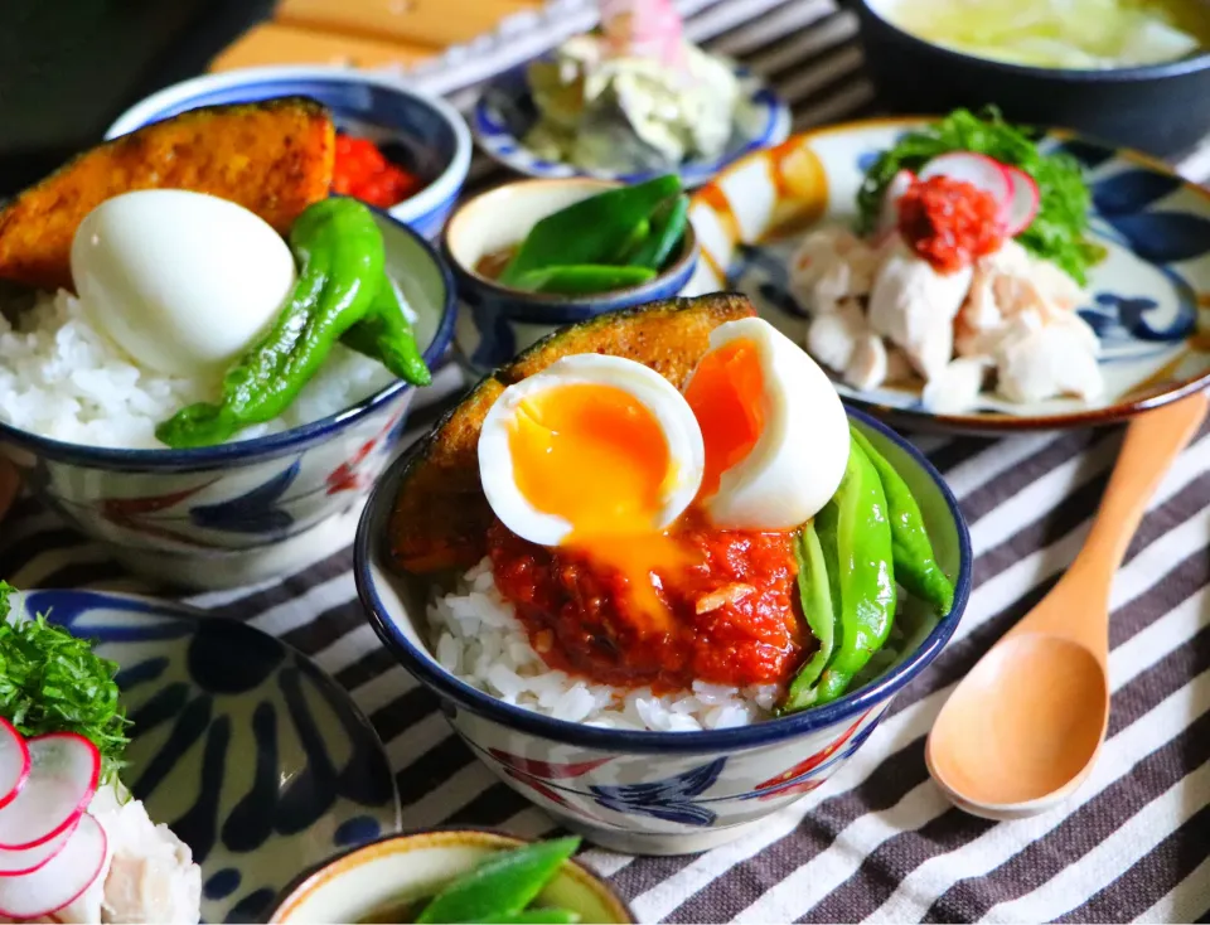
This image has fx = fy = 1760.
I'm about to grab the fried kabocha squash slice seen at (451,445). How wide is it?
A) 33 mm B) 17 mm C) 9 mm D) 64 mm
A) 33 mm
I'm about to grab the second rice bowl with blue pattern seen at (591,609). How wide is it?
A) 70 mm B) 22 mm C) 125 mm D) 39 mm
C) 125 mm
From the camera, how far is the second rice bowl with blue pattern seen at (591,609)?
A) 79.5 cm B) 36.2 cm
B) 36.2 cm
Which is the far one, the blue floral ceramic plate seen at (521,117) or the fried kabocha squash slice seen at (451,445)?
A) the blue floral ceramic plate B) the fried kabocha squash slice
A) the blue floral ceramic plate
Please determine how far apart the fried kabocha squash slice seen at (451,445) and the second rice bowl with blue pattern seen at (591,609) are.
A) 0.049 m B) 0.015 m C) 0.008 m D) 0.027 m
A) 0.049 m
